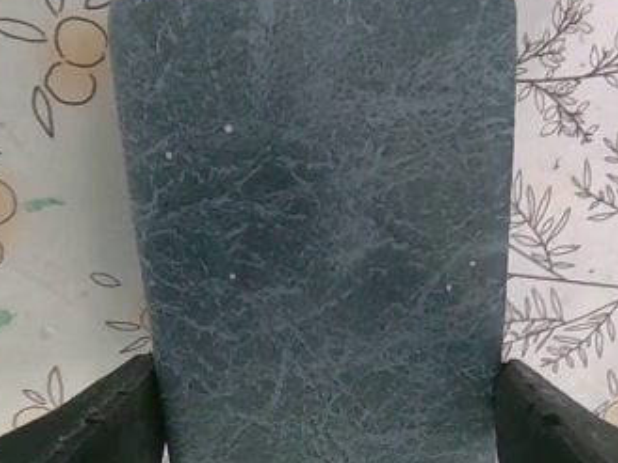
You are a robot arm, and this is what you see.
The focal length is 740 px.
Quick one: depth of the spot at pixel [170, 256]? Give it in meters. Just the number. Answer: 0.123
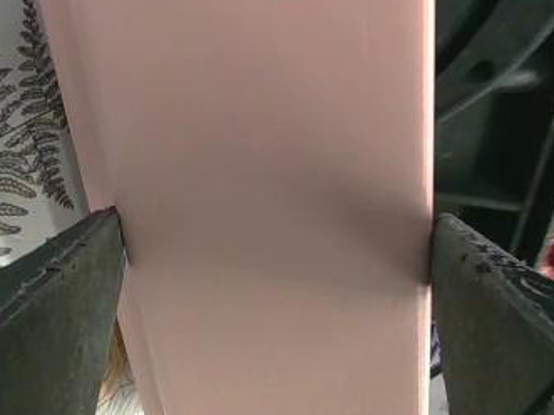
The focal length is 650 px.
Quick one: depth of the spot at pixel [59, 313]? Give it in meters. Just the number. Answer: 0.109
